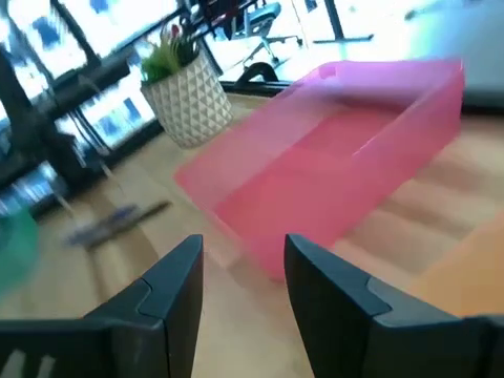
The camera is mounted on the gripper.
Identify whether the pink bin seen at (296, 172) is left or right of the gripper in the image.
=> right
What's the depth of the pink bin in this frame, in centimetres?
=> 40.7
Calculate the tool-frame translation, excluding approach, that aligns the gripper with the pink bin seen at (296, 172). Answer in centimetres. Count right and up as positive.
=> [8.5, -6.8]
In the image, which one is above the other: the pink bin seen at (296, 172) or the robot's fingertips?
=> the pink bin seen at (296, 172)
